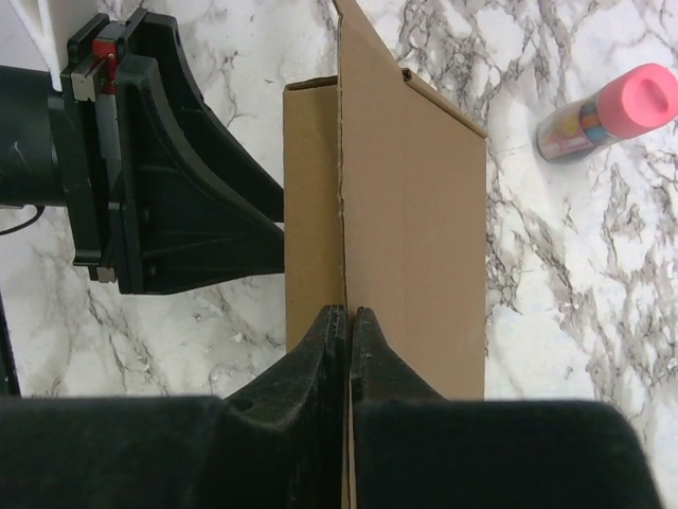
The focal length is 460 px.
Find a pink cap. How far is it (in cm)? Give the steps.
Position in the image: (638, 101)
Opposite edges: (625, 74), (653, 130)
Apparent size = √((653 − 625)² + (130 − 74)²) = 63 px
Physical size ≈ 4.0 cm
Distance = focal length × physical size ÷ apparent size = 460 × 4.0 ÷ 63 = 29.2 cm
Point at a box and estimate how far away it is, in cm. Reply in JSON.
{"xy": [367, 156], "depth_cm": 16.5}
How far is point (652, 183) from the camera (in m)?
0.425
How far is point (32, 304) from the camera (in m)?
0.365
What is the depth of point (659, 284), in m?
0.424
